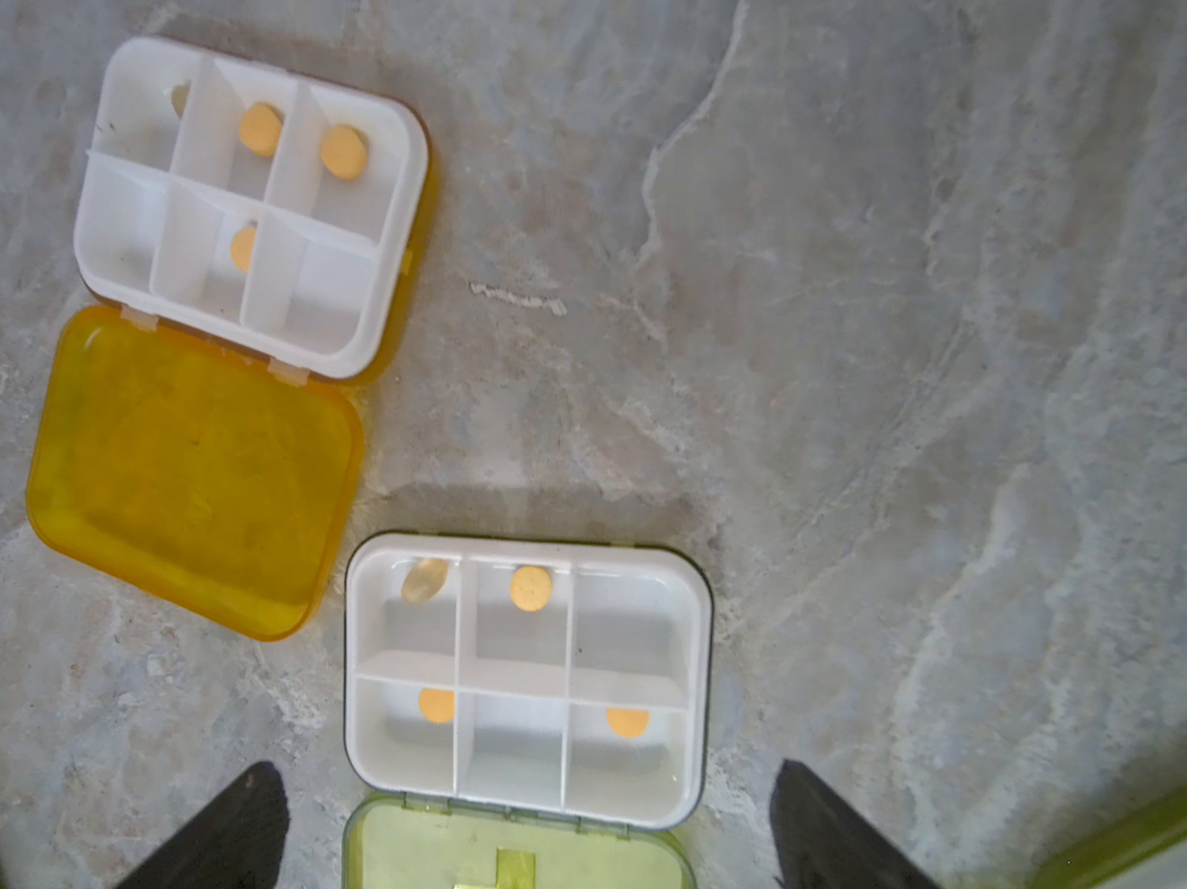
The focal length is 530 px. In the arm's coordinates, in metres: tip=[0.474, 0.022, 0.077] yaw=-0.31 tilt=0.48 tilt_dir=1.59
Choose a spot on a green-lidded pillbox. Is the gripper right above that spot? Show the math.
Green-lidded pillbox: at (527, 676)
Spot straight below the gripper: (554, 676)
Error right in the picture ≈ -0.008 m
Error up in the picture ≈ -0.001 m
Picture right, in the arm's axes = (cos(yaw), sin(yaw)) = (cos(-0.31), sin(-0.31)) = (0.952, -0.305)
Picture up, in the arm's axes = (-sin(yaw), cos(yaw)) = (0.305, 0.952)
Move = error right · picture right + error up · picture up = -0.008 · (0.952, -0.305) + (-0.001) · (0.305, 0.952) = (-0.008, 0.001) m
New position = tip + move = (0.474, 0.022) + (-0.008, 0.001) = (0.466, 0.023) m
Length of the move = √((-0.008)² + 0.001²) = 0.008 m
Lined up (within 0.02 m)? 0.008 < 0.02, so yes
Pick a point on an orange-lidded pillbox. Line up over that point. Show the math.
Orange-lidded pillbox: at (244, 201)
Spot straight below the gripper: (554, 676)
Error right in the picture ≈ -0.084 m
Error up in the picture ≈ 0.121 m
Picture right, in the arm's axes = (cos(yaw), sin(yaw)) = (cos(-0.31), sin(-0.31)) = (0.952, -0.305)
Picture up, in the arm's axes = (-sin(yaw), cos(yaw)) = (0.305, 0.952)
Move = error right · picture right + error up · picture up = -0.084 · (0.952, -0.305) + 0.121 · (0.305, 0.952) = (-0.043, 0.141) m
New position = tip + move = (0.474, 0.022) + (-0.043, 0.141) = (0.431, 0.163) m
Length of the move = √((-0.043)² + 0.141²) = 0.147 m
Lined up before the move (within 0.02 m)? 0.147 ≥ 0.02, so no
